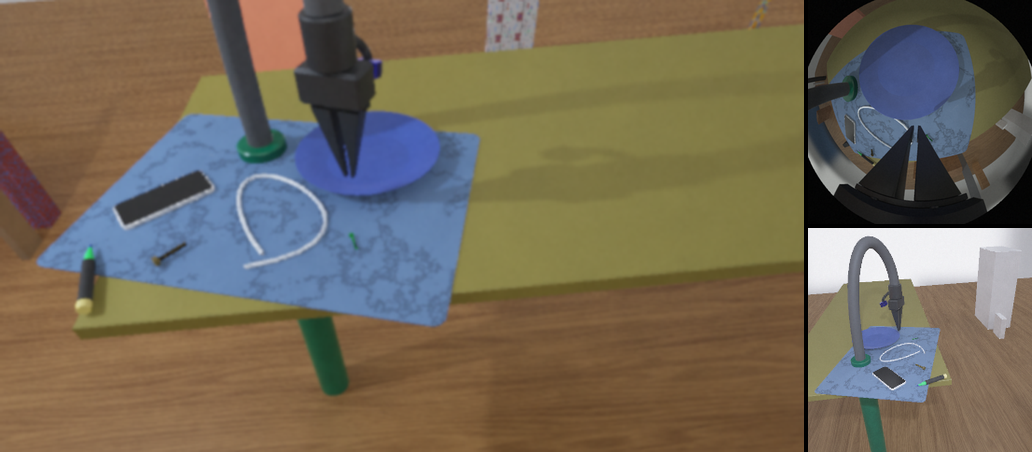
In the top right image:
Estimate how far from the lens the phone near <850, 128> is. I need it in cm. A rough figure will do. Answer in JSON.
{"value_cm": 22}
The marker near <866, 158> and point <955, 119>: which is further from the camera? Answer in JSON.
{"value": "marker near <866, 158>"}
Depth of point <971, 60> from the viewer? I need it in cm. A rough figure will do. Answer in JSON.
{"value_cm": 14}
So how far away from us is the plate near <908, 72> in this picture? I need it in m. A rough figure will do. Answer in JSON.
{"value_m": 0.16}
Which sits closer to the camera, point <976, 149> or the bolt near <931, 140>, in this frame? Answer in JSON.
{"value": "bolt near <931, 140>"}
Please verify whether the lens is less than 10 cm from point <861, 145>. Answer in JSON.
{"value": false}
